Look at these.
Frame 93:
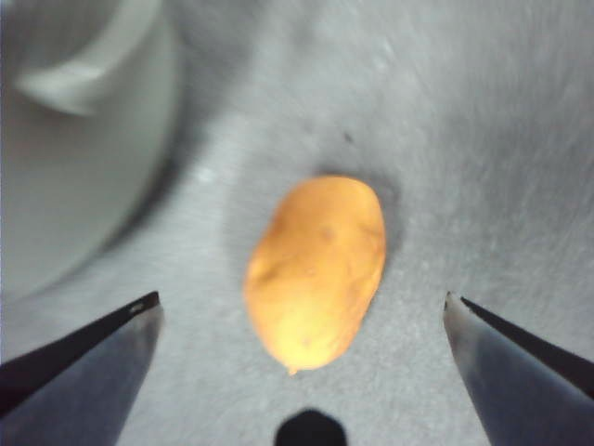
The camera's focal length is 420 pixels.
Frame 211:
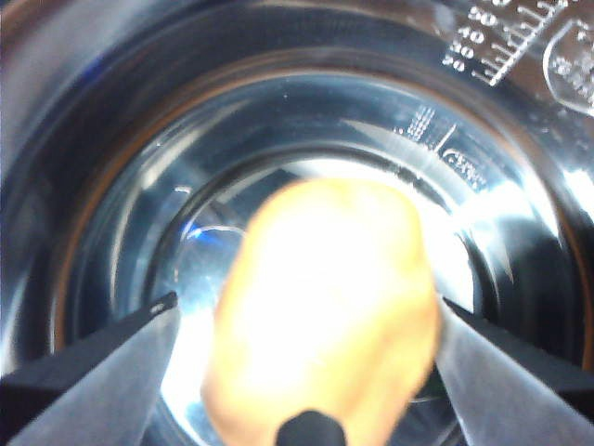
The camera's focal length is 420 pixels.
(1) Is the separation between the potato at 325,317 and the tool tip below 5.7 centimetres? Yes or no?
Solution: yes
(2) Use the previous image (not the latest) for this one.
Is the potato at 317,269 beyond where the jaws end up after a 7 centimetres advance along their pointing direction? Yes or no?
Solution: no
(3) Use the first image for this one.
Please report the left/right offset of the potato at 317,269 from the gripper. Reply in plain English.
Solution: That's 0.6 centimetres right.
